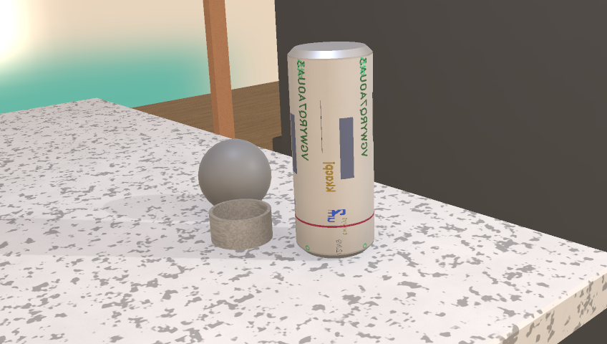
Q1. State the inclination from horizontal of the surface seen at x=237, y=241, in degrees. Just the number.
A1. 90

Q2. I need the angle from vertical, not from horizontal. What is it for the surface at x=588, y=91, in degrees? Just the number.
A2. 0

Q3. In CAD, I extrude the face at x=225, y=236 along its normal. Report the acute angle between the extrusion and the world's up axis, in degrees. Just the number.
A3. 90

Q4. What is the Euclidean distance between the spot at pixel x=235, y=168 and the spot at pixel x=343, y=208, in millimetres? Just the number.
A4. 107

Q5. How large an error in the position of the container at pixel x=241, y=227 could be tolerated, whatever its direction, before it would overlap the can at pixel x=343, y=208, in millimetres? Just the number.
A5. 20

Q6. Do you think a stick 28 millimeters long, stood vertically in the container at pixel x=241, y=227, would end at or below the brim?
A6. No.

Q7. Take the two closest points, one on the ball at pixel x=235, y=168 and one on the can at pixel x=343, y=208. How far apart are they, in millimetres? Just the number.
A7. 50

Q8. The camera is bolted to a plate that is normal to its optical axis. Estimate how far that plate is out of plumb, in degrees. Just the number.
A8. 18

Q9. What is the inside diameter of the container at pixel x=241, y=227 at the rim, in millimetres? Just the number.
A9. 39

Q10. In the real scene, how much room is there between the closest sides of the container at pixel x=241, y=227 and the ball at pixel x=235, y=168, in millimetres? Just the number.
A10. 7

